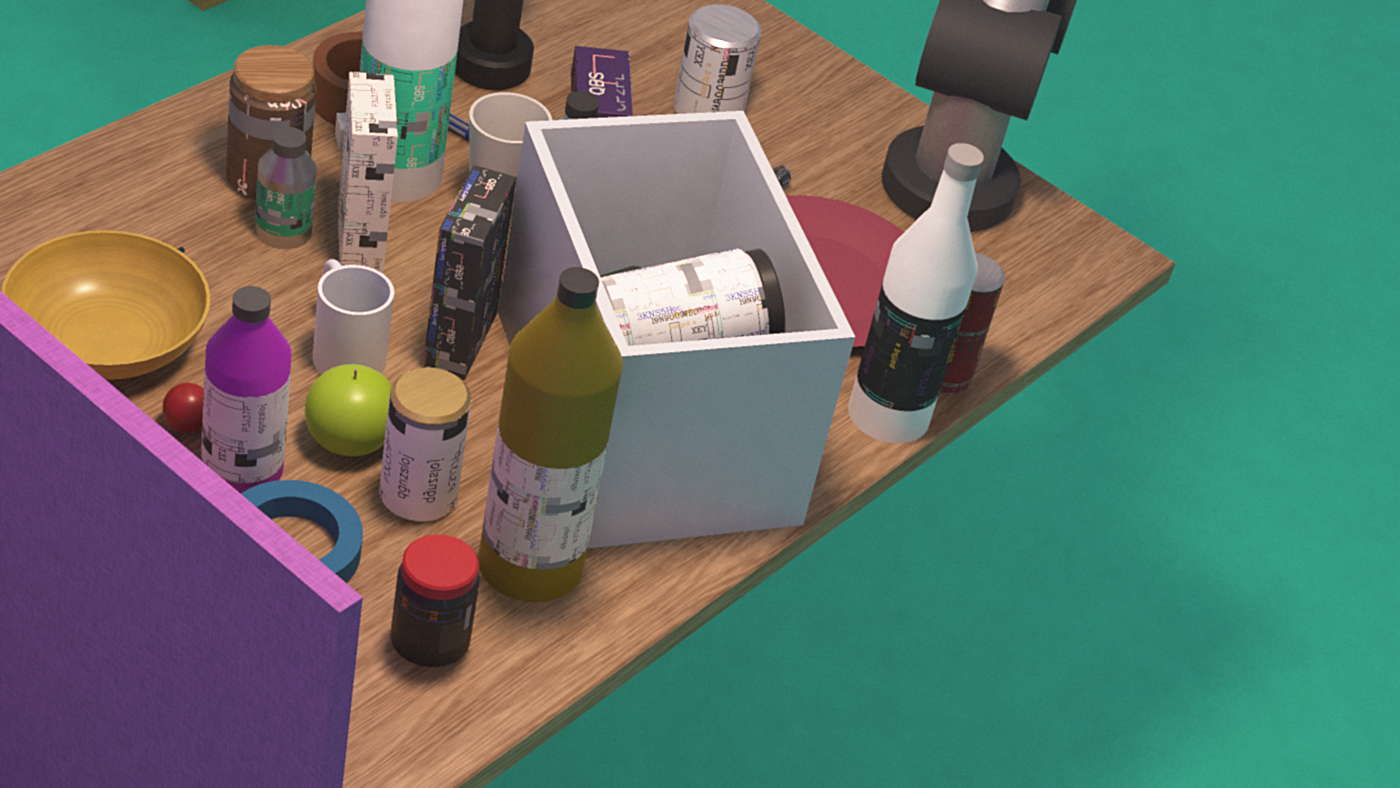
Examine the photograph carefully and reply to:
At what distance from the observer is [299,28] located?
156.32 inches

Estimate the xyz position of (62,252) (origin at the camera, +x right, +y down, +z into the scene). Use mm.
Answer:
(-563, -125, 2187)

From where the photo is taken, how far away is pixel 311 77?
2.280m

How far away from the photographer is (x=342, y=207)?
2.278 m

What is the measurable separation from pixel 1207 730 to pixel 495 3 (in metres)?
1.382

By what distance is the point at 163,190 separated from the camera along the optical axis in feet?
7.643

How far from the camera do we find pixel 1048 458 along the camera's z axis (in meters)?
3.513

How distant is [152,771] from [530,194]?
0.597m

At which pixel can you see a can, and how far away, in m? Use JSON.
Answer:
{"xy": [717, 60], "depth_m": 2.477}

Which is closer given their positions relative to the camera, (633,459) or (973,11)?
(633,459)

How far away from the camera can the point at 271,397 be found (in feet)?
6.549

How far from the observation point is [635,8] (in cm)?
268.0

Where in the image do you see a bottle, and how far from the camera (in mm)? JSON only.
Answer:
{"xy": [919, 311], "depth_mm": 2134}

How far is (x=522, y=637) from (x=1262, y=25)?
2850 mm

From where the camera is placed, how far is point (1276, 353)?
12.376 ft

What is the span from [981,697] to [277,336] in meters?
1.433

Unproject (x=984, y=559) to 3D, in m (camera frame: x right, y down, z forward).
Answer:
(0.384, 0.223, 3.343)

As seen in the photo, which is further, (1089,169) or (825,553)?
(1089,169)

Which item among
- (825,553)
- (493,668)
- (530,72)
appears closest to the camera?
(493,668)
